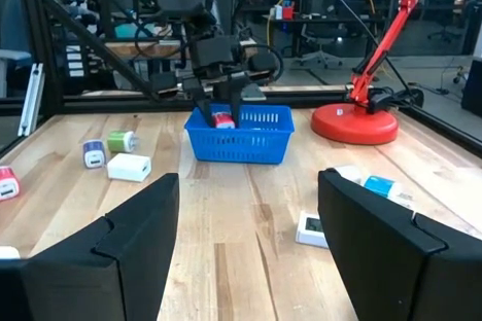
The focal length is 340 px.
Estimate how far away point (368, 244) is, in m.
0.077
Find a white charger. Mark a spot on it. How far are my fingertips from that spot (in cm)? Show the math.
Where the fingertips would meet: pixel (256, 190), depth ≈ 10.9 cm
White charger: pixel (128, 167), depth ≈ 44.1 cm
Ahead = object depth - fingertip depth = 44.1 - 10.9 = 33.2 cm
Right of the fingertips ≈ -13.6 cm
Down from the fingertips ≈ 2.6 cm
Distance = sqrt(ahead^2 + right^2 + down^2) = sqrt(33.2^2 + (-13.6)^2 + 2.6^2) = 36.0 cm
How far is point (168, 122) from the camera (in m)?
0.651
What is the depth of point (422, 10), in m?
4.545
